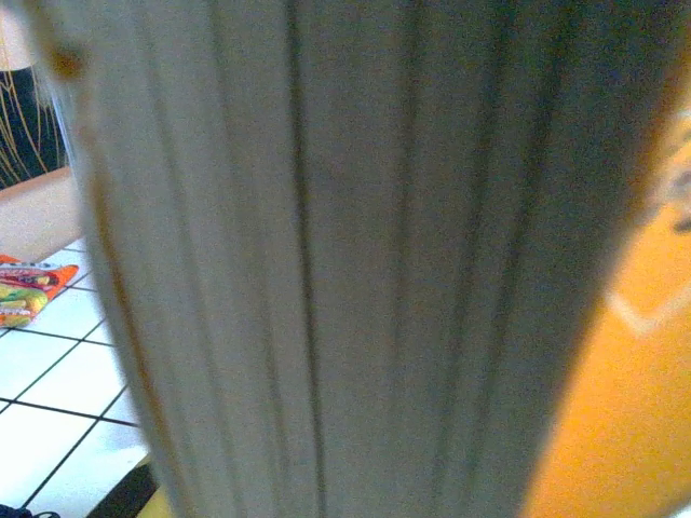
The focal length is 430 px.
**what is distance between the surface at (39, 439) and the surface at (22, 486)
Measure in centimetres.**
4.8 cm

**what is distance between the surface at (70, 242) and the surface at (42, 206)
Measure in centimetres.**
7.9 cm

**what is distance between the surface at (26, 171) and the surface at (63, 351)
Measure in centimetres.**
36.3 cm

